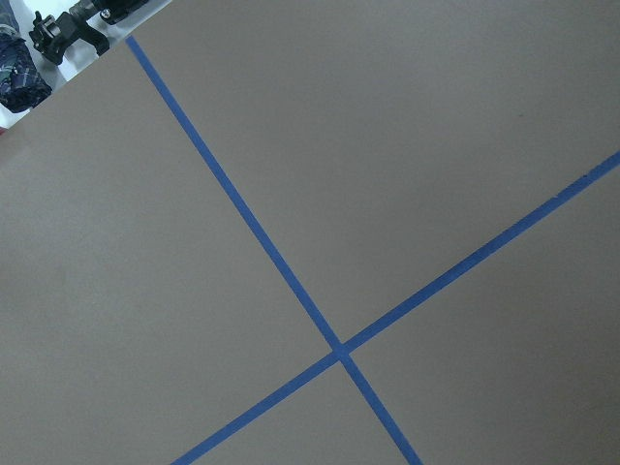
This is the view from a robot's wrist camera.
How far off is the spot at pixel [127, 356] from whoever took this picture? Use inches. 17.6 inches
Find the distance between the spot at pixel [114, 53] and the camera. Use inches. 19.2 inches
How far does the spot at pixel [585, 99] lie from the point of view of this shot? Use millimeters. 404 millimeters
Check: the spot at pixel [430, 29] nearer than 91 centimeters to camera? Yes
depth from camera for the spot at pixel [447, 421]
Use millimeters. 394 millimeters
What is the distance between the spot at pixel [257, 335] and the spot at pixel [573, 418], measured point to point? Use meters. 0.284 meters
